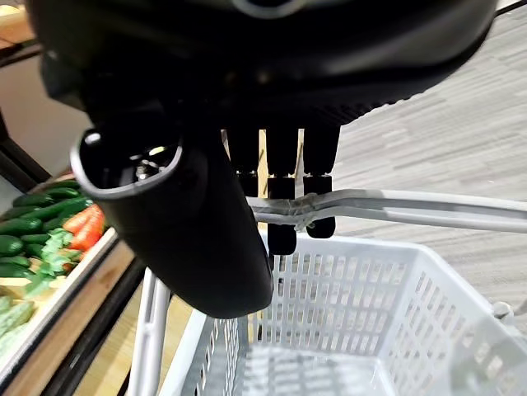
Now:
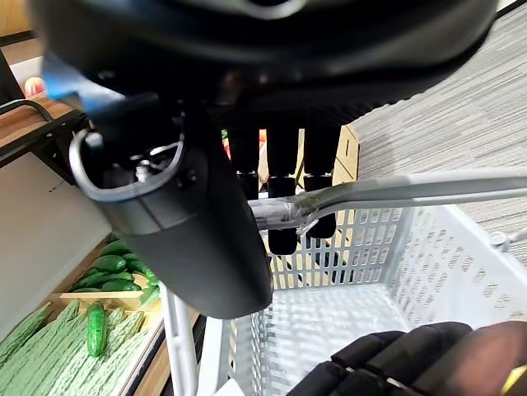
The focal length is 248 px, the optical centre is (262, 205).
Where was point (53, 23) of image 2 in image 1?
on the gripper
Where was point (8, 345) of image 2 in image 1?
out of view
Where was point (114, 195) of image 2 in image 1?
on the gripper
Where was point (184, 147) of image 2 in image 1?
on the gripper
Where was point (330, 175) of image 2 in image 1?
on the gripper
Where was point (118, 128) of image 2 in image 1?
on the gripper
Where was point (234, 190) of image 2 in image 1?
on the gripper
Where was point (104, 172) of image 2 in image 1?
on the gripper
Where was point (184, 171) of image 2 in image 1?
on the gripper
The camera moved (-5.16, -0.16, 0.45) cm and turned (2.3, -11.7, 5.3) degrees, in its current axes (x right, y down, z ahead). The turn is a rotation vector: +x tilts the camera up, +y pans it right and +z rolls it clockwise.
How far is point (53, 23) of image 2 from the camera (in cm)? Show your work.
In image 1: it moves with the camera, so can't triangulate
Depth by eye ≈ 4.6 cm
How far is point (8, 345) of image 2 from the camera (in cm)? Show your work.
In image 1: out of view, so can't triangulate
Depth by eye ≈ 62.2 cm
